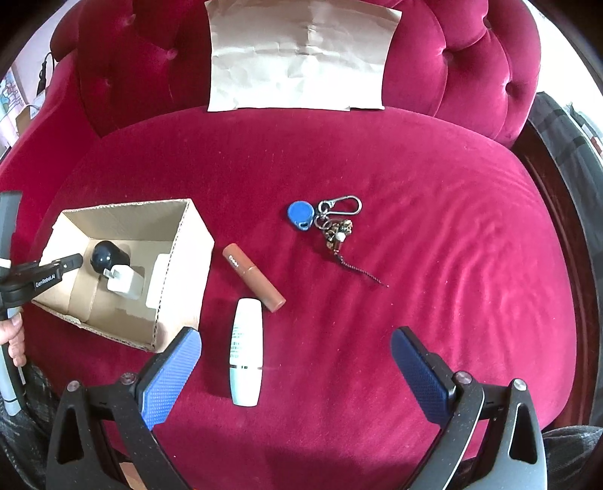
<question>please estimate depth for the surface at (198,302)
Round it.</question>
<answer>Close to 19 centimeters.</answer>
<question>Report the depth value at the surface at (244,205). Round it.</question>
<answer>The surface at (244,205) sits about 24 centimeters away.</answer>
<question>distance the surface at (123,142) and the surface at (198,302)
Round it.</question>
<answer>I get 40 centimeters.</answer>
